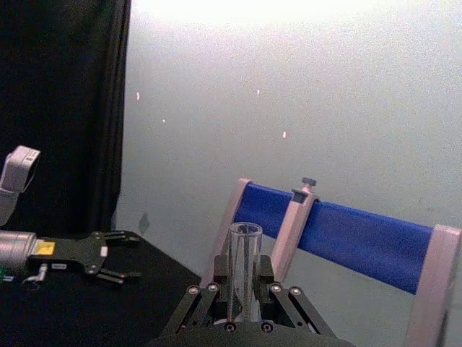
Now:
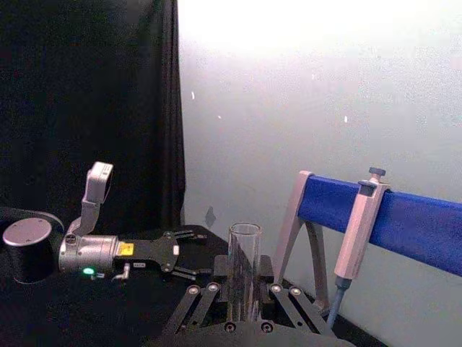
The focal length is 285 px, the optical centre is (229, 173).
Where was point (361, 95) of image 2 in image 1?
[299, 113]
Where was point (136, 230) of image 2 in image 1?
[58, 230]
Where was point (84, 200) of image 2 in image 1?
[0, 188]
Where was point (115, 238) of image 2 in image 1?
[32, 235]
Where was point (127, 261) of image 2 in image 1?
[44, 261]
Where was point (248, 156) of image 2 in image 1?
[189, 163]
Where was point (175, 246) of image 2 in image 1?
[104, 248]
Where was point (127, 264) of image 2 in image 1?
[44, 265]
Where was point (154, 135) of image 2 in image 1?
[91, 132]
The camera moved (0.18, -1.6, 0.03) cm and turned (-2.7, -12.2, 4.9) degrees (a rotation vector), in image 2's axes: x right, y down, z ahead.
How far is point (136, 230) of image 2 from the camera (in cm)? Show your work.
Match in image 1: (58, 230)
Lens distortion: small
Without the rotation = (58, 230) rotated by (2.7, 12.2, -4.9) degrees = (137, 222)
Disparity in y = 222 − 230 = -8 px, too small to triangulate
Depth by eye ≈ 110.5 cm
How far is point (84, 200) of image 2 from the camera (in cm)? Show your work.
Match in image 1: (0, 188)
Lens distortion: small
Without the rotation = (0, 188) rotated by (2.7, 12.2, -4.9) degrees = (88, 188)
Disparity in y = 188 − 200 = -12 px
Pixels from centre = 188 − 173 = 15 px
Depth = (focal length × move down − pixels from centre × move ahead) ÷ disparity = (285 × (-1.6) − 15 × 0.03) ÷ (-12) = (-456 − 0.45) ÷ (-12) = -456.45 ÷ (-12) = 38.0 cm
